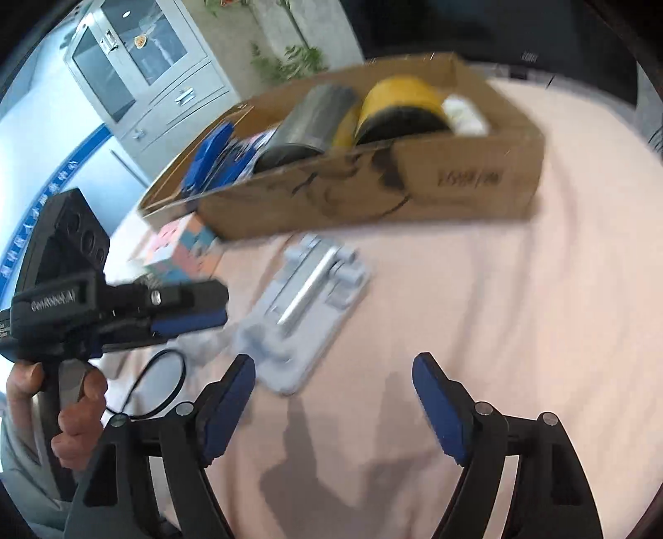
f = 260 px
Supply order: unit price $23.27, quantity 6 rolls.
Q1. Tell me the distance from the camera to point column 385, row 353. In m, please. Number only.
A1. 0.174

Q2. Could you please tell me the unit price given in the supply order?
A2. The unit price is $23.27.

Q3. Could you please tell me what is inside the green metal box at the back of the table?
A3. The box is brown cardboard, not green metal.

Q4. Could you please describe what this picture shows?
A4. A hand holds a black gripper device near a cloth-covered table with a grey object, a colourful puzzle cube and an open cardboard box of items on it, while two dark gripper jaws reach in from the bottom.

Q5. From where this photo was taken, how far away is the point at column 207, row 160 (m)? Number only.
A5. 0.261

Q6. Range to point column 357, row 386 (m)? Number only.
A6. 0.168

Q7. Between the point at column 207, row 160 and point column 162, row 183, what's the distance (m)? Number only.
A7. 0.105

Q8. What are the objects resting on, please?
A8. A table covered with a pale pink cloth.

